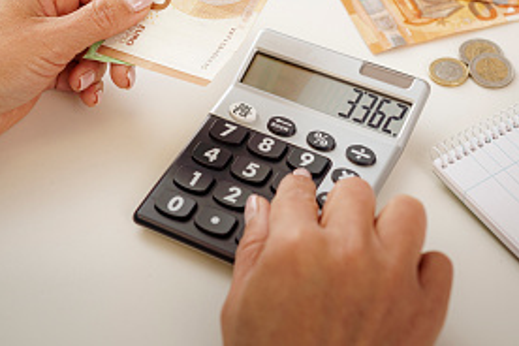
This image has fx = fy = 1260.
Find the distance between pixel (380, 241) and the camera. Use mm. Don't use digits. -> five hundred forty-one millimetres
Give me the range from the camera to the calculator display. Use mm. Don't use digits. -> six hundred fifteen millimetres
depth of the calculator
Use mm. Don't use digits. -> five hundred ninety-nine millimetres
what is distance between the calculator display at (328, 94) and the calculator at (284, 140)
Use mm. Don't use digits. -> thirty-four millimetres
